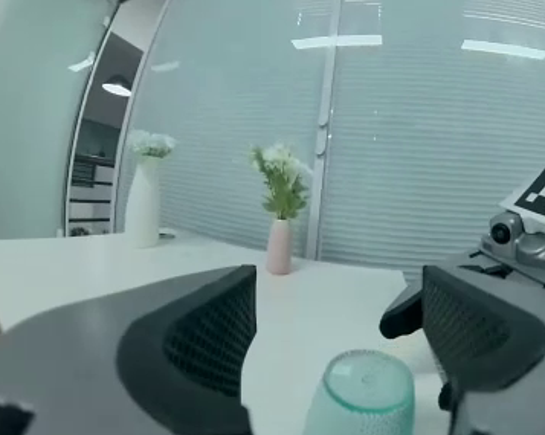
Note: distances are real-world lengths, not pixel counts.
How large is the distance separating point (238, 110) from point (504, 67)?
1.00 meters

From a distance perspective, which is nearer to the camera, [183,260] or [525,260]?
[525,260]

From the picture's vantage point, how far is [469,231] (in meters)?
0.53

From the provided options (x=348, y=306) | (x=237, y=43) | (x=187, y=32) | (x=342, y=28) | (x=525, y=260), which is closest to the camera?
(x=525, y=260)

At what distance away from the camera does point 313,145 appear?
714 millimetres

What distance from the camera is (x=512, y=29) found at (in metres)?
0.35

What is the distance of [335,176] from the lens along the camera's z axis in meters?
0.69

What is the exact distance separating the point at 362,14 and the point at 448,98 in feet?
1.54

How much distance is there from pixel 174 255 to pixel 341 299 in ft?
1.33

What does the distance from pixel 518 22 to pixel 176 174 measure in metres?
1.54

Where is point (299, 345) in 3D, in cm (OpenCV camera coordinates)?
(2.9, 17.3, 30.6)

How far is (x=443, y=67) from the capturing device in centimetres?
50.2

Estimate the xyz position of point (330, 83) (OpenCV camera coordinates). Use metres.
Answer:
(0.177, -0.450, 0.671)

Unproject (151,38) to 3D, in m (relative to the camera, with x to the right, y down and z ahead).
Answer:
(-0.784, -0.967, 1.100)

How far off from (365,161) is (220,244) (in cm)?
51.6

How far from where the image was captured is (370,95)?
0.62m

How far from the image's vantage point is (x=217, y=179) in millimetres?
886

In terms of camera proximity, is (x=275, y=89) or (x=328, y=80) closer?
(x=328, y=80)

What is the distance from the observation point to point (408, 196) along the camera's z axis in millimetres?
600

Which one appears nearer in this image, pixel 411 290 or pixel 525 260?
pixel 525 260

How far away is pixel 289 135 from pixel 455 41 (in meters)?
0.69

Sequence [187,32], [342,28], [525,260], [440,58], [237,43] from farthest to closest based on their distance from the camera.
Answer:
[187,32] > [237,43] > [342,28] > [440,58] > [525,260]

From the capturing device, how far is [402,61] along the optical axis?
561 mm
